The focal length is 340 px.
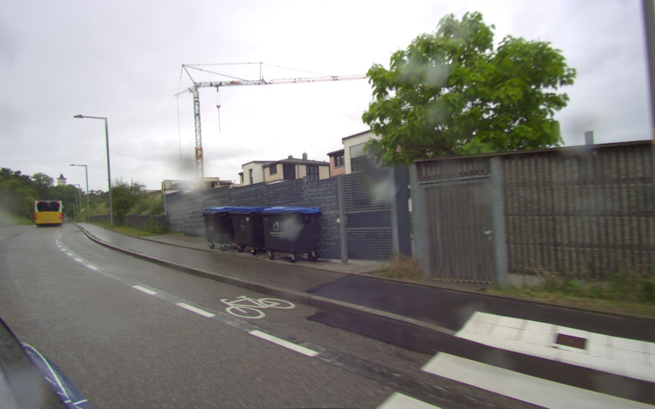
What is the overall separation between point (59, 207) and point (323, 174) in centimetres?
3208

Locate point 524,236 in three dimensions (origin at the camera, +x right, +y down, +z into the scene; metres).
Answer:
(3.54, 0.57, 5.96)

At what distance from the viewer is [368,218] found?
310 inches

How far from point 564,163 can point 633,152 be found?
34.4 inches

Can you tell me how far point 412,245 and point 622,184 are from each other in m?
3.53

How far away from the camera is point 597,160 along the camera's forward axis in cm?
545

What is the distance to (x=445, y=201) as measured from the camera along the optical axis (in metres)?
6.83

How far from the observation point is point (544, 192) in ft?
19.3

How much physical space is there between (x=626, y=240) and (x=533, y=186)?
1487 mm

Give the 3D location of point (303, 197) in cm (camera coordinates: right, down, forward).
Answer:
(-53, -17, 930)

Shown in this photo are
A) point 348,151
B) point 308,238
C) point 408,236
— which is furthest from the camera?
point 348,151

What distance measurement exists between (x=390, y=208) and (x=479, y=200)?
1.80 m

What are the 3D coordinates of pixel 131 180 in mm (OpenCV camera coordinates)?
(-16304, -1866, 29128)

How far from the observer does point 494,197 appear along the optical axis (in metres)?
6.32

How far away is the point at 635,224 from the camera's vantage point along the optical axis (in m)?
5.21

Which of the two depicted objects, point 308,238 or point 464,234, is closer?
point 464,234

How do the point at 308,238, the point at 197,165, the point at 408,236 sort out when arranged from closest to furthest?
1. the point at 408,236
2. the point at 308,238
3. the point at 197,165

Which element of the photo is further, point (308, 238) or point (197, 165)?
point (197, 165)

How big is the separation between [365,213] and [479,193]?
8.14 feet

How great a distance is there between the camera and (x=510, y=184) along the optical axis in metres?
6.12

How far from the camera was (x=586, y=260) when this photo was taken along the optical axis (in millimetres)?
5529

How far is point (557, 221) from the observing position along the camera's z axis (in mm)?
5758

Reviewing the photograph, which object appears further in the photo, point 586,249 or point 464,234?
point 464,234
